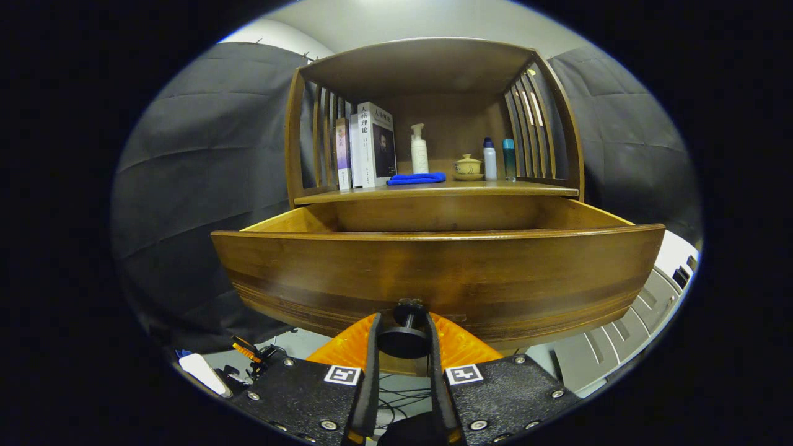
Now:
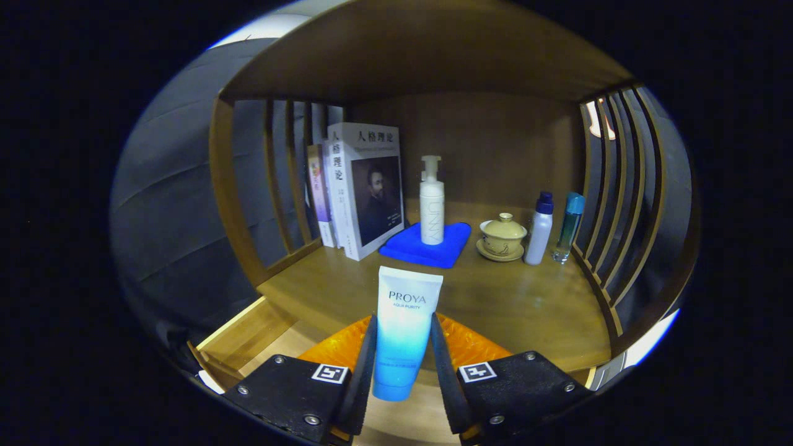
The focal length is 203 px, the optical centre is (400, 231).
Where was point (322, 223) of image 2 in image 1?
[341, 170]
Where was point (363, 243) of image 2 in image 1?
[377, 175]
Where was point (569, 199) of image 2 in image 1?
[503, 141]
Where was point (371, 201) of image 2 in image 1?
[380, 152]
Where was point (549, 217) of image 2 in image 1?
[492, 149]
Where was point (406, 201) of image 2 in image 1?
[398, 162]
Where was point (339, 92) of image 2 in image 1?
[356, 90]
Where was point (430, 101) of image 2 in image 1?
[410, 100]
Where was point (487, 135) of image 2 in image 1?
[447, 118]
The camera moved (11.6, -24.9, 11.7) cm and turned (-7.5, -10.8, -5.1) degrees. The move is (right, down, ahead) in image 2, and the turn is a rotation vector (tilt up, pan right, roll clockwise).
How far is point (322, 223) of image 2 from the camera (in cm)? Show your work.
Match in image 1: (341, 170)
Lens distortion: too large to triangulate
Depth: about 38.9 cm
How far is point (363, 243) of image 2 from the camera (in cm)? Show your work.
Match in image 1: (377, 175)
Lens distortion: too large to triangulate
Depth: about 35.5 cm
